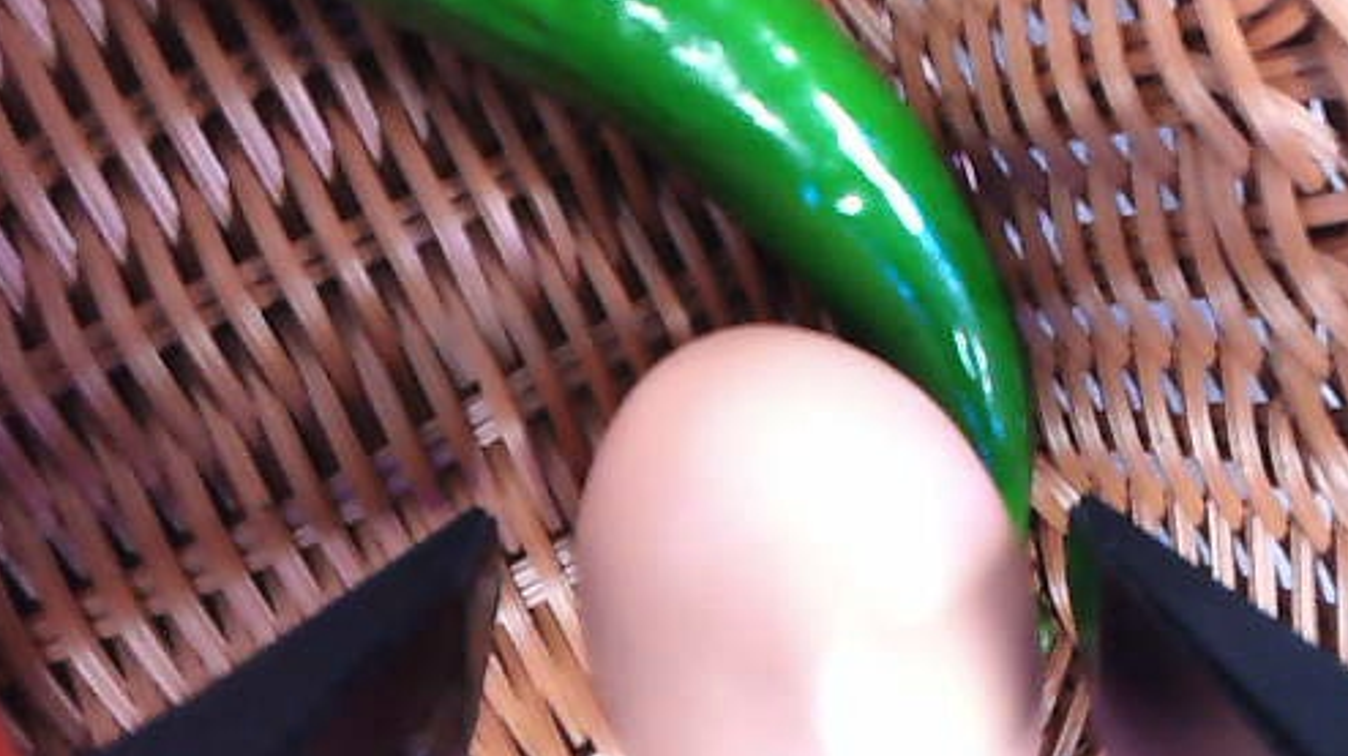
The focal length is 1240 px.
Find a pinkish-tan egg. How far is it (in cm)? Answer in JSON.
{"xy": [809, 609], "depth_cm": 10.9}
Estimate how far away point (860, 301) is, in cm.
12.6
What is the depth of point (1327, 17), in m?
0.105
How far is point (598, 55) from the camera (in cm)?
11.2
